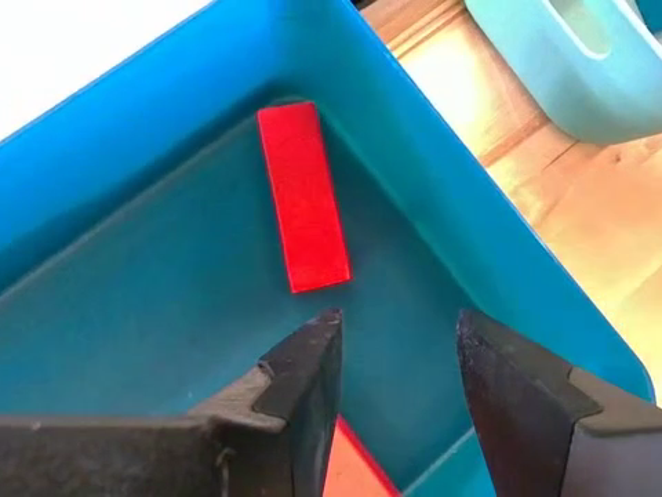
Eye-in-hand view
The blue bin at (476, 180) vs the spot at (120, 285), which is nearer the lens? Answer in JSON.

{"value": "blue bin at (476, 180)"}

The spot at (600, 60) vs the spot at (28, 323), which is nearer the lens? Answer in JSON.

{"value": "spot at (600, 60)"}

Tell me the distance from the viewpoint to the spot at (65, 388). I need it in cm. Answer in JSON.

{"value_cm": 18.4}

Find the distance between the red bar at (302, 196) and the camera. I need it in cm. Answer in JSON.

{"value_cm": 18.0}

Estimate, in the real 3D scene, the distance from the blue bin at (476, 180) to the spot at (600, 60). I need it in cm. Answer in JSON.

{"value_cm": 6.8}

